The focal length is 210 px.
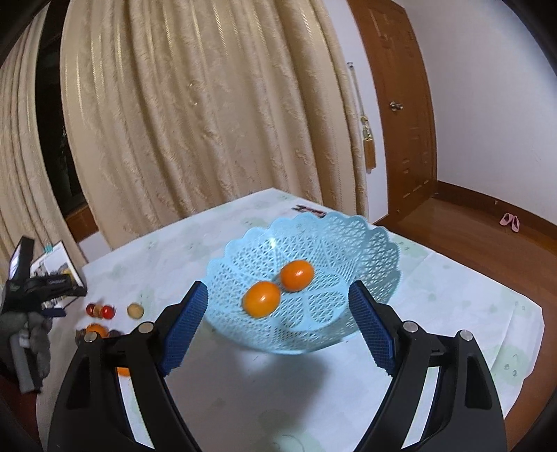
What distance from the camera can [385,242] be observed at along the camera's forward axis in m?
0.215

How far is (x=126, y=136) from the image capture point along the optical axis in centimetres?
50.5

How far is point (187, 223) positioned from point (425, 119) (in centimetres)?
209.6

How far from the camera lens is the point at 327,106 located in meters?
0.794

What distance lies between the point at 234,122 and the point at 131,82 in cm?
46.1

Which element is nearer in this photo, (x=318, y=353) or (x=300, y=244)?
(x=318, y=353)

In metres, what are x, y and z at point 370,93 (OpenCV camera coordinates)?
(0.594, -0.852, 1.059)

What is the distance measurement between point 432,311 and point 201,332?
0.262 meters

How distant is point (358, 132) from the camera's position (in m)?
0.873

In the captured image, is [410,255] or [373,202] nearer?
[410,255]

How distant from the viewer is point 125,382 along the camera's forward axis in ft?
0.512

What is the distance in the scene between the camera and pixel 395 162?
1360 millimetres

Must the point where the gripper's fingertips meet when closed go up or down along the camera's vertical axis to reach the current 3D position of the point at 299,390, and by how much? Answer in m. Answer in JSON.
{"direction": "down", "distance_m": 0.102}

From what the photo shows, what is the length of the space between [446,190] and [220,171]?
226.5cm

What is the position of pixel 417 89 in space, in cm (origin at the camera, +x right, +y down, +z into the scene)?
(125.0, -122.7, 127.9)

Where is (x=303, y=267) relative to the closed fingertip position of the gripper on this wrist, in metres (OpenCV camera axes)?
(0.030, 0.008, 0.111)

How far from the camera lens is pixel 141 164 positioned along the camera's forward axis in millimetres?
640

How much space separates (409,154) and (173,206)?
1.700 meters

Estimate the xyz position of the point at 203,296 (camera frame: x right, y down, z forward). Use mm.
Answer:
(-39, 37, 108)

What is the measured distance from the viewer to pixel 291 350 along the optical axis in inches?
5.04

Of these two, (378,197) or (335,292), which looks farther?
(378,197)

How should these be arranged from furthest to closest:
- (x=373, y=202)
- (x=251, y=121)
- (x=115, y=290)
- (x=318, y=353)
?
(x=373, y=202)
(x=251, y=121)
(x=115, y=290)
(x=318, y=353)

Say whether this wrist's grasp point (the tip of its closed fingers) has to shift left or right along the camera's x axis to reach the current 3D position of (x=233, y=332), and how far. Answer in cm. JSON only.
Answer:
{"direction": "left", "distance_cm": 3.8}

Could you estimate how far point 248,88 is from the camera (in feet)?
2.283

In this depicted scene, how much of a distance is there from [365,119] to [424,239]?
996 mm

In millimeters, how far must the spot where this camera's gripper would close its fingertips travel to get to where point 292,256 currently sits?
175

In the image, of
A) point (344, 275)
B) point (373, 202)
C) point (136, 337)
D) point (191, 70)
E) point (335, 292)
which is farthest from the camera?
point (373, 202)
